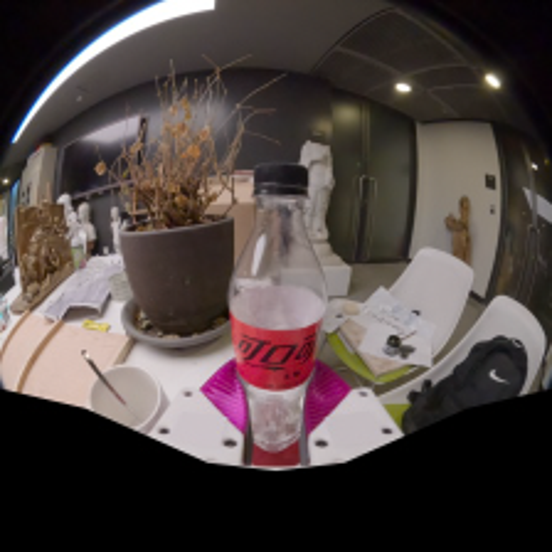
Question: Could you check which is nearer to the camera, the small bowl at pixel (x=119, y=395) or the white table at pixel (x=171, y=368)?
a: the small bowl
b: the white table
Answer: a

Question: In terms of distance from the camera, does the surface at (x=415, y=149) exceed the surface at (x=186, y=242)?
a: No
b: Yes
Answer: b

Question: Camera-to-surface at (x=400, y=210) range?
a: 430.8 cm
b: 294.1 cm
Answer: b

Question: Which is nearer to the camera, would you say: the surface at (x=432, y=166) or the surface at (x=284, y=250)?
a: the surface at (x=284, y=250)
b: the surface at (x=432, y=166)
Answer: a

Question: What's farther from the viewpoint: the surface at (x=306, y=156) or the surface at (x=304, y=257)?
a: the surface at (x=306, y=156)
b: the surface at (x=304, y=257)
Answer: a

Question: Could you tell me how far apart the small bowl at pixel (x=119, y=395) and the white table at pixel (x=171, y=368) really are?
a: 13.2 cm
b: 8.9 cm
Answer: a

